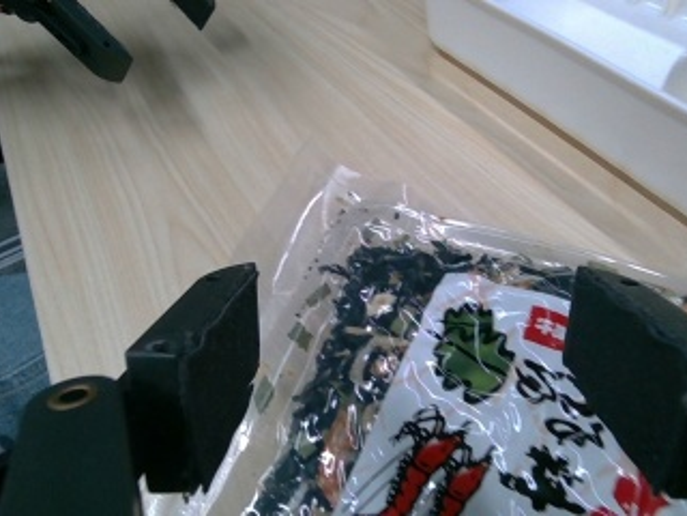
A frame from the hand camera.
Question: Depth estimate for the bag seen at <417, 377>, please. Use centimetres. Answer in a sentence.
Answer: The distance between the camera and the bag seen at <417, 377> comes out to 15.2 cm.

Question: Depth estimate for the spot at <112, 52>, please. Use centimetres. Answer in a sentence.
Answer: The distance between the camera and the spot at <112, 52> comes out to 23.3 cm.

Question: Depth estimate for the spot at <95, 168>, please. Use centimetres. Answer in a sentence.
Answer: The distance between the camera and the spot at <95, 168> comes out to 27.0 cm.

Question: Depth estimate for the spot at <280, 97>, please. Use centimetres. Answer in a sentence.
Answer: The distance between the camera and the spot at <280, 97> comes out to 28.3 cm.

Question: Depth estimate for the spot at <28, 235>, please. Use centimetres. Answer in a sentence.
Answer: The distance between the camera and the spot at <28, 235> comes out to 24.6 cm.

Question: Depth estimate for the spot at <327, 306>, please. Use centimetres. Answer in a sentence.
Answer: The distance between the camera and the spot at <327, 306> comes out to 18.1 cm.

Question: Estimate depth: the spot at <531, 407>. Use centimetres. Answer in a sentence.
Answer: The z-distance from the camera to the spot at <531, 407> is 14.0 cm.

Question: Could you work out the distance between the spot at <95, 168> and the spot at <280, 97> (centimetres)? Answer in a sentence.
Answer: The 3D distance between the spot at <95, 168> and the spot at <280, 97> comes to 11.3 cm.

